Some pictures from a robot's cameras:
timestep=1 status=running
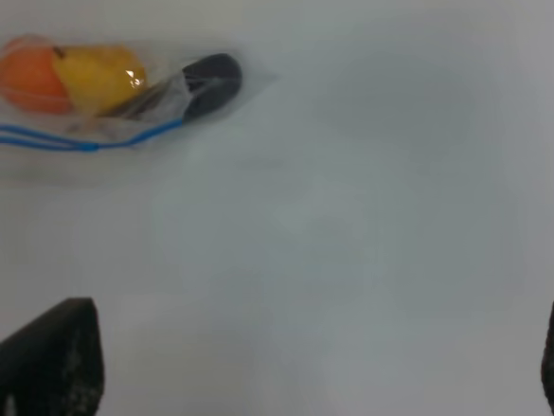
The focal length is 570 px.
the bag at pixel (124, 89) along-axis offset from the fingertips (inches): 15.7
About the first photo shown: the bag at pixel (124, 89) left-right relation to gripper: left
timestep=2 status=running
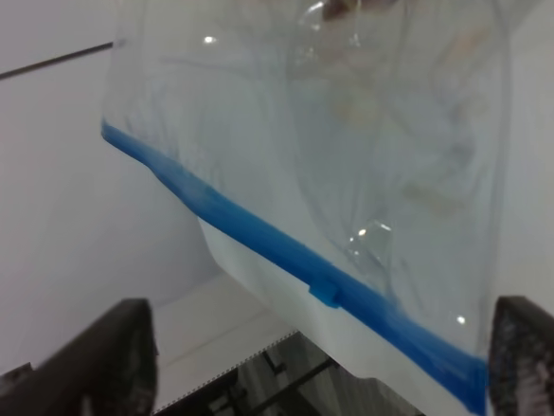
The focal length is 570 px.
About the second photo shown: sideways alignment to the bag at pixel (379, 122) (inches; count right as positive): 1.5
